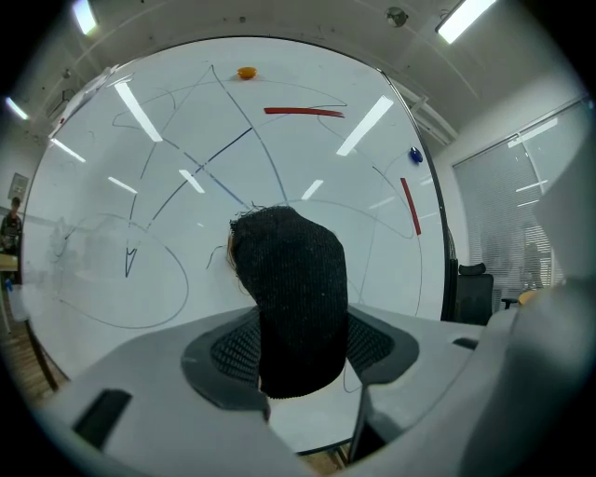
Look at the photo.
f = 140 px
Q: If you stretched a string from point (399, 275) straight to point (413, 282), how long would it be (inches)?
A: 1.2 in
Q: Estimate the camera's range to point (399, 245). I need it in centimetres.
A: 14.5 cm
